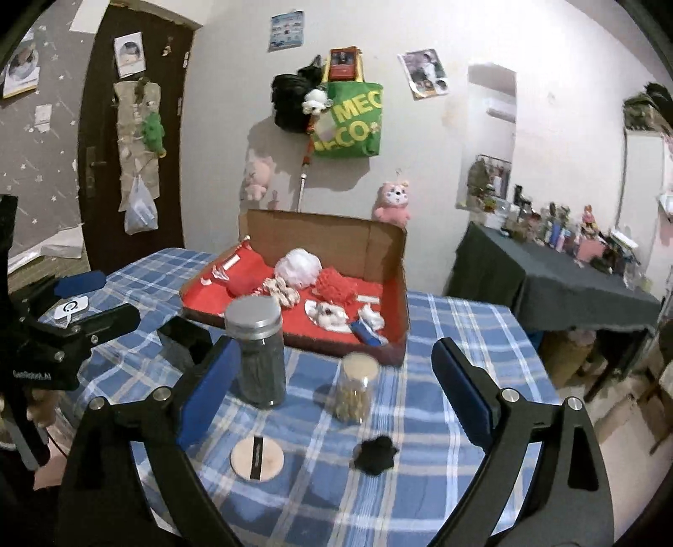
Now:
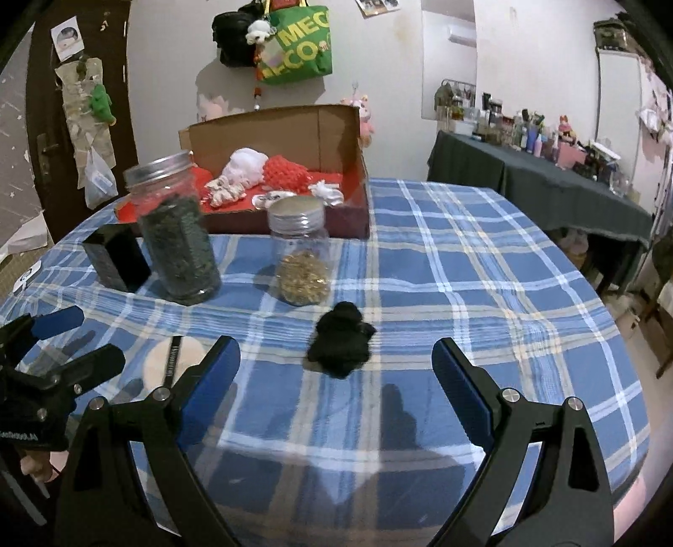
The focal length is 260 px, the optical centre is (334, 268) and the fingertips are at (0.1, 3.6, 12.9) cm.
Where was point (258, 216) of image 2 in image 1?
[319, 341]
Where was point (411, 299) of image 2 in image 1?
[424, 427]
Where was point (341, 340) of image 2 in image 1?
[376, 455]
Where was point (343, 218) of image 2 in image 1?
[385, 354]
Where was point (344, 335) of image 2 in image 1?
[379, 452]
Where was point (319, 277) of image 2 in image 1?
[364, 405]
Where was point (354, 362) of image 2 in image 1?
[382, 469]
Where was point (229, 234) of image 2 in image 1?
[290, 348]
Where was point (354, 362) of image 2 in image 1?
[383, 469]
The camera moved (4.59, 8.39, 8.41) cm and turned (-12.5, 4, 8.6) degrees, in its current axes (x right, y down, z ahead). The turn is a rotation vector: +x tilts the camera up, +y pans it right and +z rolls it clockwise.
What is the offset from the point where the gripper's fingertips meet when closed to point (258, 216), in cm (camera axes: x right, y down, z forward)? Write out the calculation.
Match in image 1: (319, 341)
Lens distortion: too large to triangulate
Depth ≈ 26.5 cm
Right of the camera ≈ -8.1 cm
Down from the camera ≈ -5.6 cm
Offset = (right, down, depth) − fingertips = (-8.1, -5.6, 26.5) − (0.1, 3.6, 12.9) = (-8.2, -9.2, 13.6) cm
Between the fingers? no
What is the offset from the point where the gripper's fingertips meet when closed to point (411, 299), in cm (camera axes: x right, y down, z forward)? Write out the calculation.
Match in image 1: (424, 427)
Lens distortion: too large to triangulate
Depth ≈ 19.9 cm
Right of the camera ≈ 6.1 cm
Down from the camera ≈ 2.5 cm
Offset = (right, down, depth) − fingertips = (6.1, 2.5, 19.9) − (0.1, 3.6, 12.9) = (6.0, -1.1, 7.0) cm
Between the fingers? no
